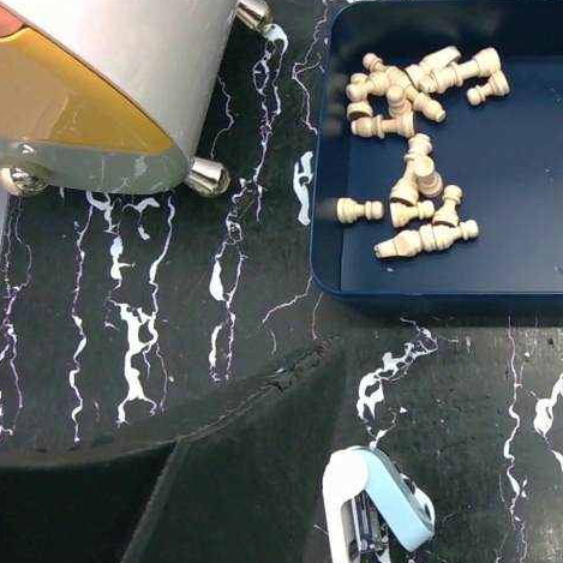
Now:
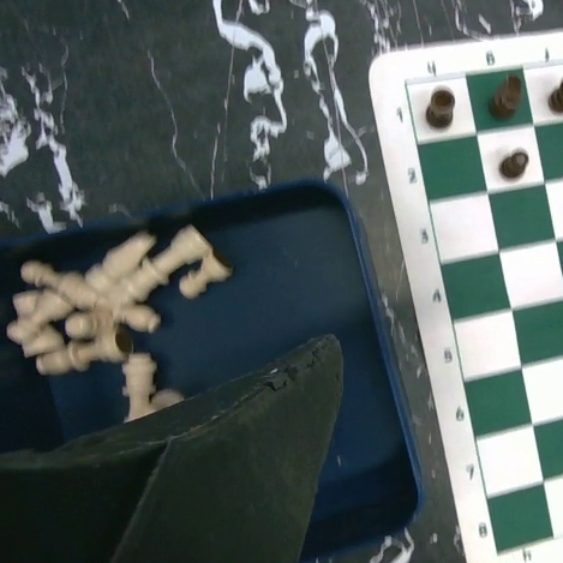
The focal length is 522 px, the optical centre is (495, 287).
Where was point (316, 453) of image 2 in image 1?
on the gripper
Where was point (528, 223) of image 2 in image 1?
out of view
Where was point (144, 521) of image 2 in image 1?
on the gripper
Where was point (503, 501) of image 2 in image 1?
out of view
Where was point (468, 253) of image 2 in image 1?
out of view
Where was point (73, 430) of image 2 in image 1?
[355, 185]
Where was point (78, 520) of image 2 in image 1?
on the gripper
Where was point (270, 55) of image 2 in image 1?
out of view
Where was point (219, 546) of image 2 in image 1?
on the gripper
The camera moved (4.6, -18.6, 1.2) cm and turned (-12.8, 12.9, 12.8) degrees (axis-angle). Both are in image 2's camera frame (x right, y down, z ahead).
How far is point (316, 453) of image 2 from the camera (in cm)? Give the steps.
In image 1: it moves with the camera, so can't triangulate
Depth ≈ 12.7 cm
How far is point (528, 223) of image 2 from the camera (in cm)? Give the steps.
In image 1: out of view, so can't triangulate
Depth ≈ 32.5 cm
